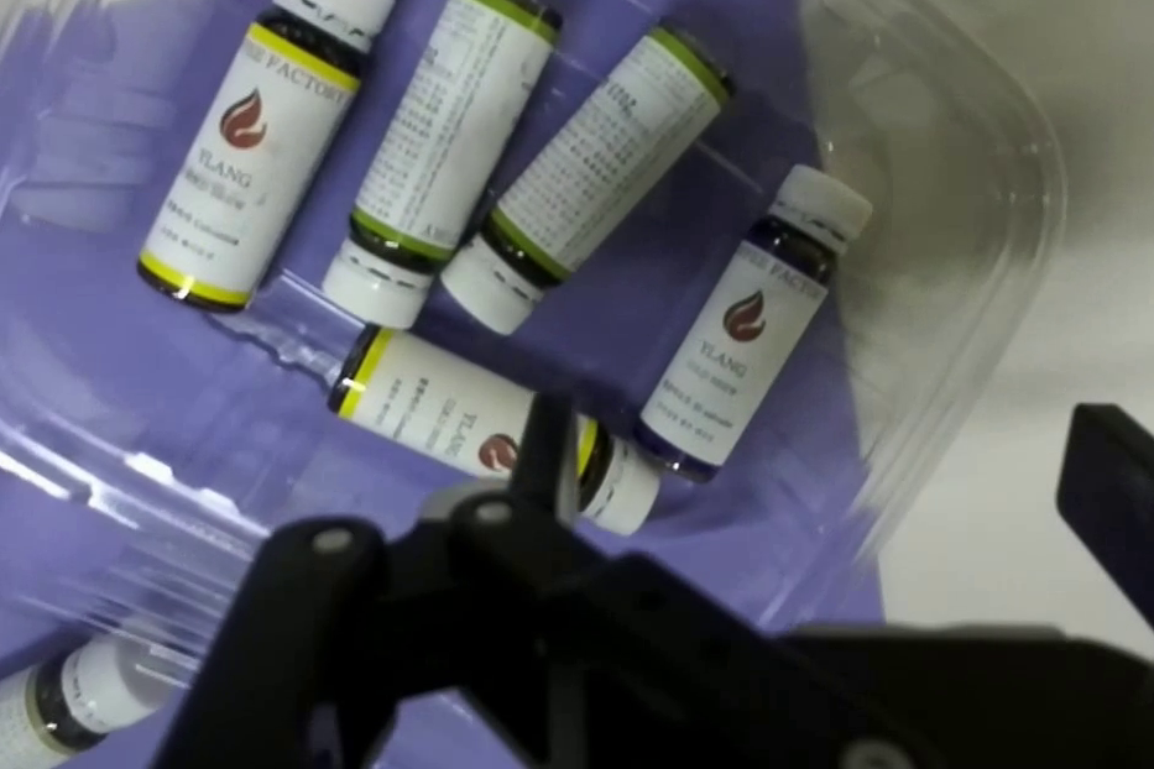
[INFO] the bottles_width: 23 millimeters
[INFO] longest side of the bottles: 79 millimeters
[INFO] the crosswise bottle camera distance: 205 millimeters
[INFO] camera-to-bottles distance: 213 millimeters
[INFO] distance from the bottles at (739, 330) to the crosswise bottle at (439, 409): 71 millimeters
